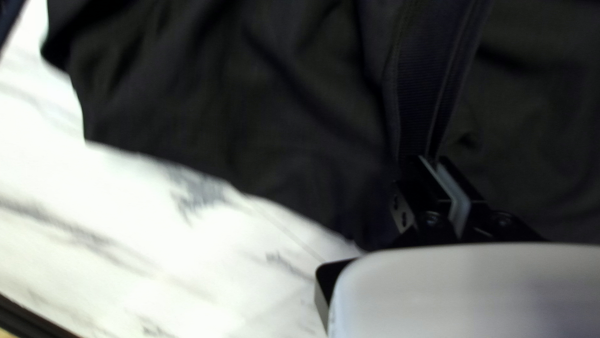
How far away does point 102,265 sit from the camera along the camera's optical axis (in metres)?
0.31

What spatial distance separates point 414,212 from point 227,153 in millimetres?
145

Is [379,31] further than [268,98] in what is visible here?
No

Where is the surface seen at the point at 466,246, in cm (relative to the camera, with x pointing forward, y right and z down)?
(7.8, 4.1, 1.8)

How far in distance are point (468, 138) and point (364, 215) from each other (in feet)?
0.28

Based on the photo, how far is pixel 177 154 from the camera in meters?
0.22

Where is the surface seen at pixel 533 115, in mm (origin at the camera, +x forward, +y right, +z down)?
(211, 154, -35)

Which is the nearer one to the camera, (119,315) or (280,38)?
(280,38)

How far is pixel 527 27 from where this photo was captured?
0.618 feet

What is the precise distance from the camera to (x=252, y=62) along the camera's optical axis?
0.688 feet

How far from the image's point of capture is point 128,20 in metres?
0.20

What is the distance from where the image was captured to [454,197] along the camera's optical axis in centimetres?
11.7

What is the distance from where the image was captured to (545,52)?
192 mm

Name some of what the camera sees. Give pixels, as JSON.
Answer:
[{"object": "ribbed band", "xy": [426, 81]}]

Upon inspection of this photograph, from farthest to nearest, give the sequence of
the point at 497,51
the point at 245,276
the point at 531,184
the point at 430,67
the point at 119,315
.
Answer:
the point at 119,315, the point at 245,276, the point at 531,184, the point at 497,51, the point at 430,67

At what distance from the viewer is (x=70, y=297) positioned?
0.33 metres

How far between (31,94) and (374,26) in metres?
0.23
